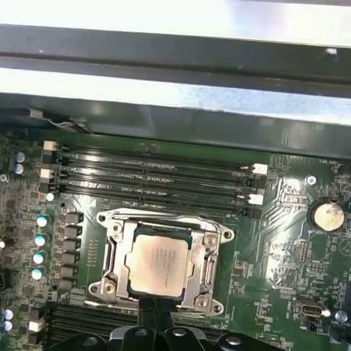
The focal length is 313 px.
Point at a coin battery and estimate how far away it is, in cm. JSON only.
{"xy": [326, 213], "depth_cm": 21.8}
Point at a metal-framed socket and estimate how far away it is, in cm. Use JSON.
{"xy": [108, 259], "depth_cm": 23.8}
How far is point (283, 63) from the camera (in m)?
0.08
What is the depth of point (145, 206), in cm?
23.7
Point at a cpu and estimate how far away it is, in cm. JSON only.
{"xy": [158, 263], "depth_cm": 23.0}
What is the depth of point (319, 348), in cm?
22.8
